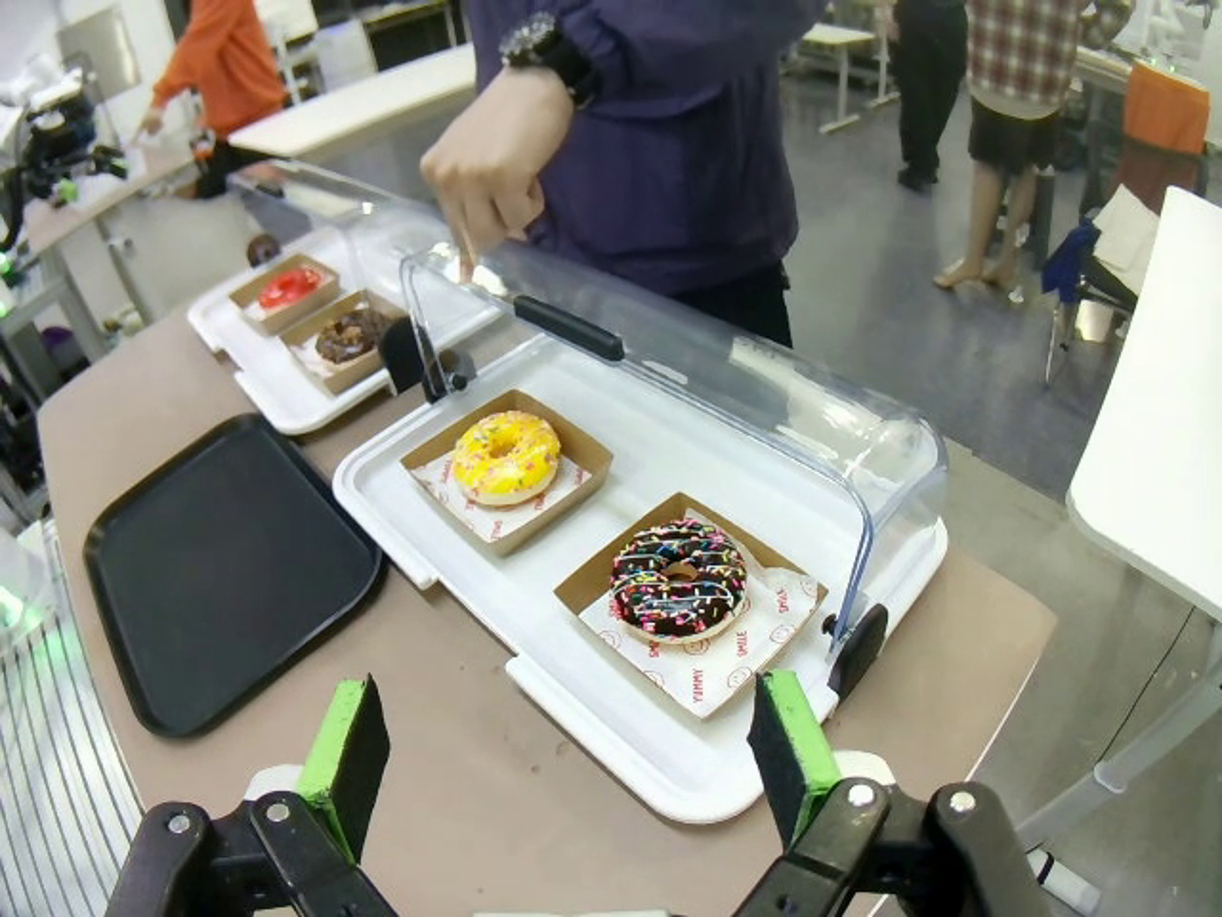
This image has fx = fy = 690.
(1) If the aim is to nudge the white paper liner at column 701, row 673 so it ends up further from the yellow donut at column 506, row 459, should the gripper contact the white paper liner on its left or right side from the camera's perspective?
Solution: left
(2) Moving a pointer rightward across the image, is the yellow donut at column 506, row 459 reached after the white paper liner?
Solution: no
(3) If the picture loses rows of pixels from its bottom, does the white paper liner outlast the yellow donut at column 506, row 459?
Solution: no
